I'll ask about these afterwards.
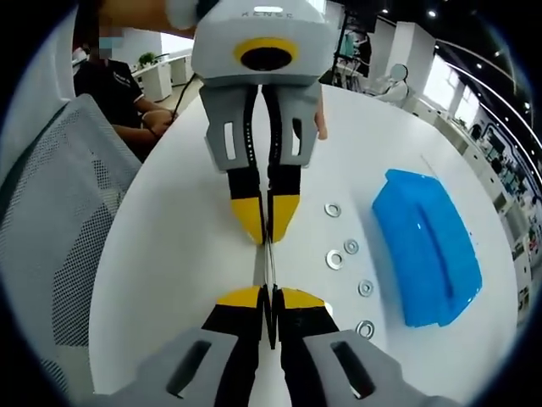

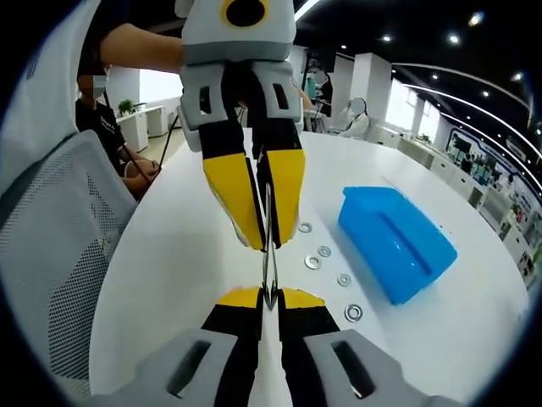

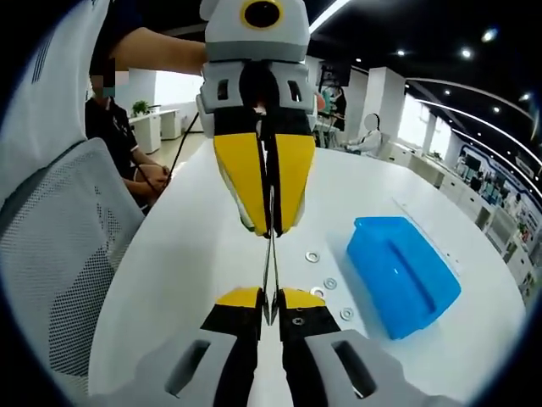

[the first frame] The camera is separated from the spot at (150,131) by 541 mm.
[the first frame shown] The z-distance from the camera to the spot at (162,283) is 122 mm.
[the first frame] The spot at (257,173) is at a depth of 121 mm.
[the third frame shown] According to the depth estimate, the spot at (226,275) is 184 mm from the camera.
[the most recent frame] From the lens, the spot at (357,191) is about 424 mm away.
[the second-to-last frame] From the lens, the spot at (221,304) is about 77 mm away.
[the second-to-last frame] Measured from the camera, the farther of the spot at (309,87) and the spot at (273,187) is the spot at (309,87).
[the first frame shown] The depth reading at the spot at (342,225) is 175 mm.
